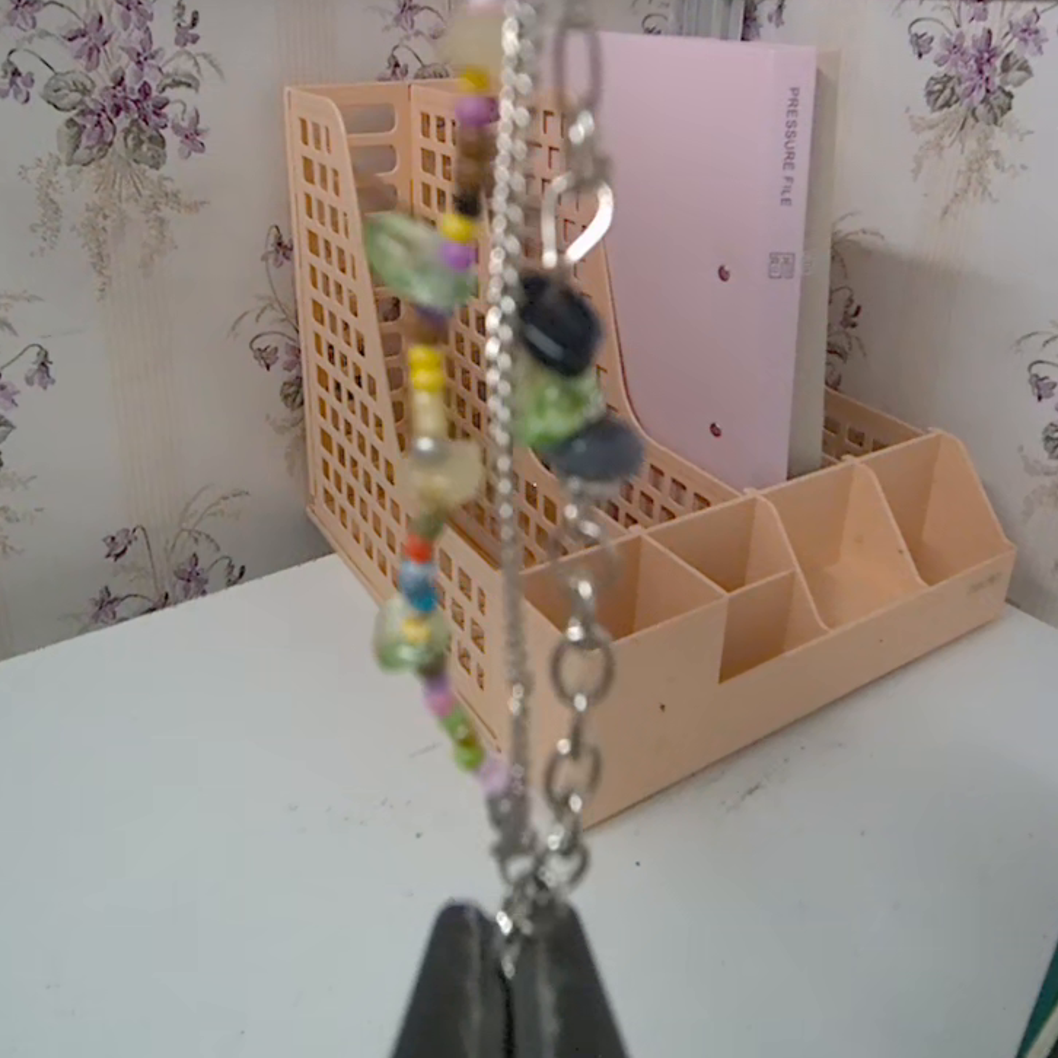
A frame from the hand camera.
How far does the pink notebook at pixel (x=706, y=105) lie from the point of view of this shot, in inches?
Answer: 20.1 in
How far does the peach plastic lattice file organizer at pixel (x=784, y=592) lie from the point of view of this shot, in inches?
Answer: 19.8 in
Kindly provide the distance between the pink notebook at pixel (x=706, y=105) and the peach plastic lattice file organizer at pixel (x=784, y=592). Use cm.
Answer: 23.8 cm
